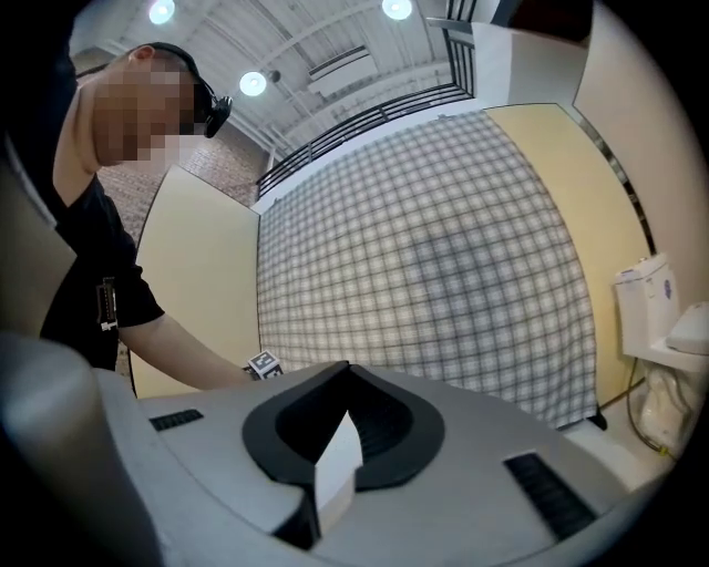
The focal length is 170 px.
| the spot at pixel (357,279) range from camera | 80.1 cm |
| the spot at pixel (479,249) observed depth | 58.8 cm |
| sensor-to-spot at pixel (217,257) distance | 97.9 cm |
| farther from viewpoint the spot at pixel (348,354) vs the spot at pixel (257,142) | The spot at pixel (257,142) |
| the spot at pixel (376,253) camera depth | 77.8 cm |
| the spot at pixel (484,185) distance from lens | 59.5 cm |
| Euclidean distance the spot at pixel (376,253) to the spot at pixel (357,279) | 15.6 cm |
